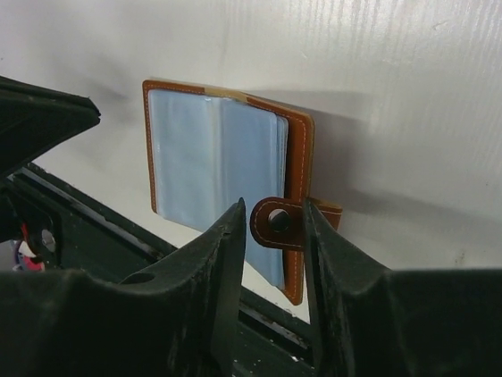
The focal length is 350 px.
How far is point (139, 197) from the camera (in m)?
0.296
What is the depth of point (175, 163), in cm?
24.2
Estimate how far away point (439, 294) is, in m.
0.033
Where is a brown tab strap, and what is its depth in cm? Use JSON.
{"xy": [288, 238], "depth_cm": 14.9}
